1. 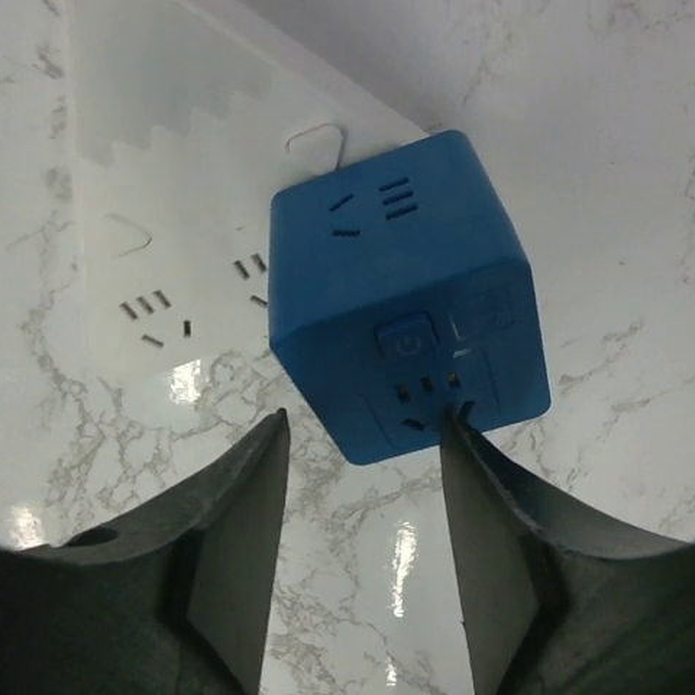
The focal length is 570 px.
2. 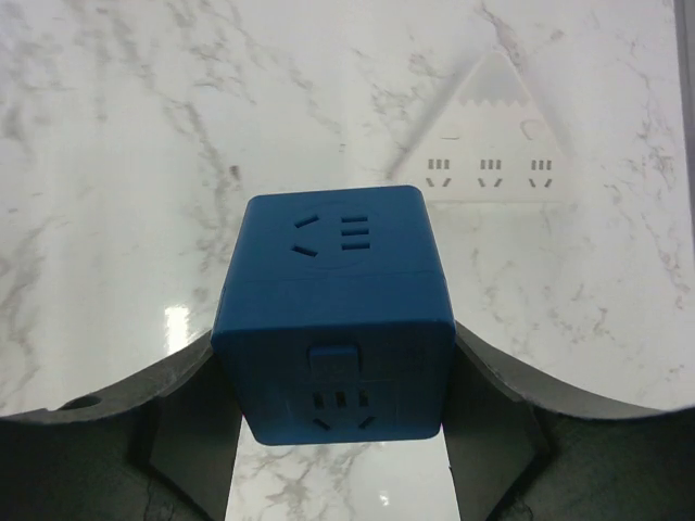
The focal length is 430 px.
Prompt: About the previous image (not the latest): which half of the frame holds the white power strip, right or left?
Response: Left.

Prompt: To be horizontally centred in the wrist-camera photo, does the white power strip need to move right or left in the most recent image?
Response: Left.

